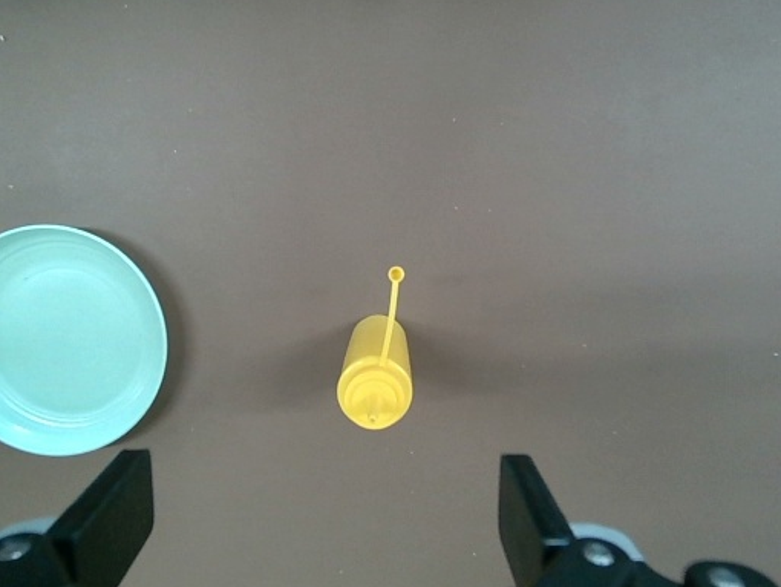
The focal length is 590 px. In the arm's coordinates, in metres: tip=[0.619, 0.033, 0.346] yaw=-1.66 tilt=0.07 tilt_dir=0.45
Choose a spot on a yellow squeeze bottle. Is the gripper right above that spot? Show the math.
Yellow squeeze bottle: pixel (374, 390)
Going straight down, the gripper lands at: (368, 298)
Gap right in the image ~ 0.008 m
Gap up in the image ~ -0.035 m
Image right, in the arm's axes = (cos(yaw), sin(yaw)) = (cos(-1.66), sin(-1.66)) = (-0.089, -0.996)
Image up, in the arm's axes = (-sin(yaw), cos(yaw)) = (0.996, -0.089)
Move = gap right * image right + gap up * image up = 0.008 * (-0.089, -0.996) + (-0.035) * (0.996, -0.089) = (-0.036, -0.005) m
New position = tip + move = (0.619, 0.033) + (-0.036, -0.005) = (0.583, 0.028) m
Distance to move = sqrt((-0.036)**2 + (-0.005)**2) = 0.036 m
Lined up (within 0.02 m)? 0.036 >= 0.02, so no
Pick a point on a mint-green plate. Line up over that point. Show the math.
Mint-green plate: pixel (51, 324)
Going straight down, the gripper lands at: (368, 298)
Gap right in the image ~ -0.278 m
Gap up in the image ~ -0.019 m
Image right, in the arm's axes = (cos(yaw), sin(yaw)) = (cos(-1.66), sin(-1.66)) = (-0.089, -0.996)
Image up, in the arm's axes = (-sin(yaw), cos(yaw)) = (0.996, -0.089)
Move = gap right * image right + gap up * image up = -0.278 * (-0.089, -0.996) + (-0.019) * (0.996, -0.089) = (0.006, 0.279) m
New position = tip + move = (0.619, 0.033) + (0.006, 0.279) = (0.625, 0.312) m
Distance to move = sqrt(0.006**2 + 0.279**2) = 0.279 m
Already lined up (within 0.02 m)? 0.279 >= 0.02, so no
